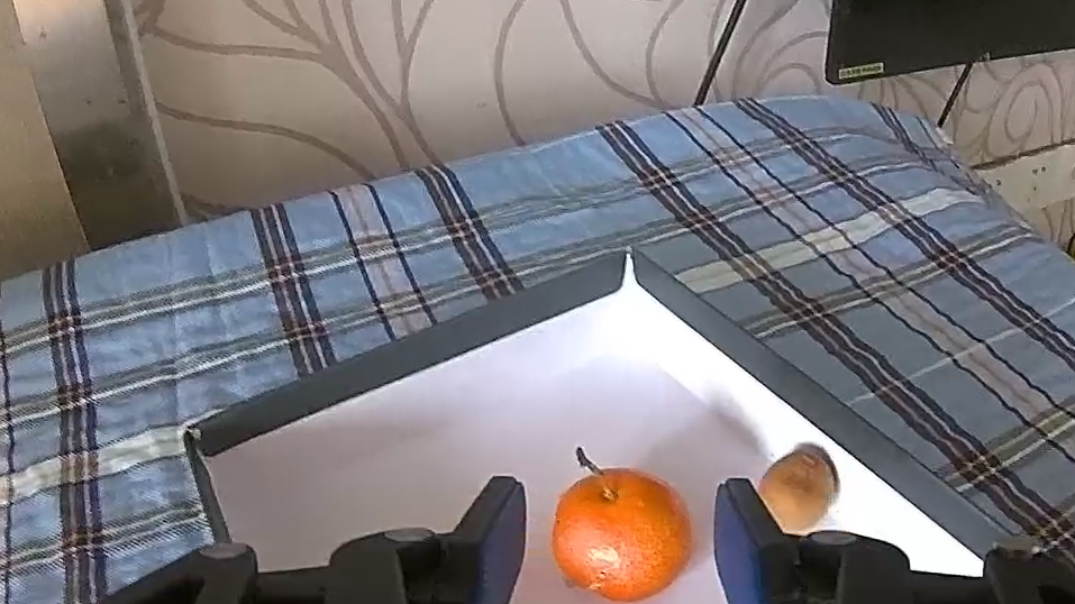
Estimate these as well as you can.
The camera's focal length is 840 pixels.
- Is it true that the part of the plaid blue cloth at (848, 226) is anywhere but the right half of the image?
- no
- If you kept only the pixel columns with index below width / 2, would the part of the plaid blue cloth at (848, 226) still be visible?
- no
